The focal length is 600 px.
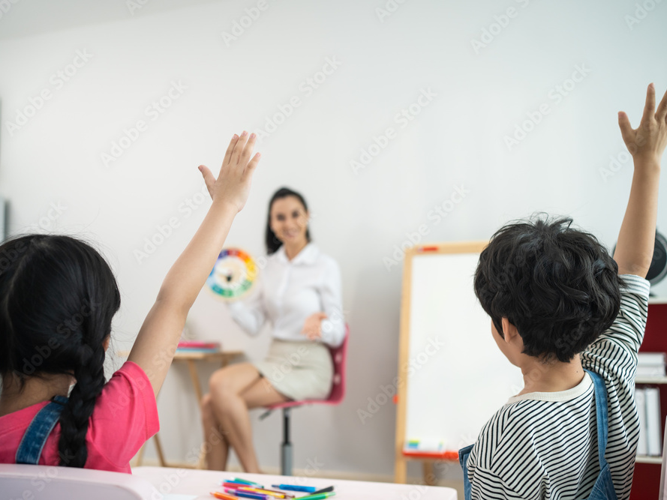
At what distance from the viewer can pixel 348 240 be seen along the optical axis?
356 centimetres

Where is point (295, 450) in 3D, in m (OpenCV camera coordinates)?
(-0.22, 1.19, 3.59)

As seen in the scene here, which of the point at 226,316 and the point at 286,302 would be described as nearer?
the point at 286,302

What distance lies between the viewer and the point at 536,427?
0.83m

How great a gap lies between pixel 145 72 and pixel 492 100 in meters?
2.33

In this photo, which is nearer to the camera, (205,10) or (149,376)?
(149,376)

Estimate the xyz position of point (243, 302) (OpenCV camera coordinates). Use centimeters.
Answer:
(-49, 29, 332)

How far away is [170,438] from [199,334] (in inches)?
27.5

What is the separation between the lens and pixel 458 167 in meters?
3.37

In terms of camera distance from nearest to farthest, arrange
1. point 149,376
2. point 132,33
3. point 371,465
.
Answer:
point 149,376, point 371,465, point 132,33

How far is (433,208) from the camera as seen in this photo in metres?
3.40

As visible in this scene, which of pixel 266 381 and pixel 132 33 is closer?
pixel 266 381

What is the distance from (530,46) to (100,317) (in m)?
3.04

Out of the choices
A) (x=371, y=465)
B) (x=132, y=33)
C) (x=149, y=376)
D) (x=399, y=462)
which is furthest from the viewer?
(x=132, y=33)

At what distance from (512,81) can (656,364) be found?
1642 mm

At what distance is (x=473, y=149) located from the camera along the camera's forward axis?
3355mm

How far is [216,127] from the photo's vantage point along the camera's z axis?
3.92m

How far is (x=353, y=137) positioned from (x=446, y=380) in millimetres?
1546

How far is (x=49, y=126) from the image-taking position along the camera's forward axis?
4.37m

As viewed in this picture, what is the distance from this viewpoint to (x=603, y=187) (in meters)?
3.10

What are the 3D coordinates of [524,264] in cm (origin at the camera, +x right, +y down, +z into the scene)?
(27, 2, 86)

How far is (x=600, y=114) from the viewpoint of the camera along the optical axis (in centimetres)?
313

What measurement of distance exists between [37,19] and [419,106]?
8.89 ft
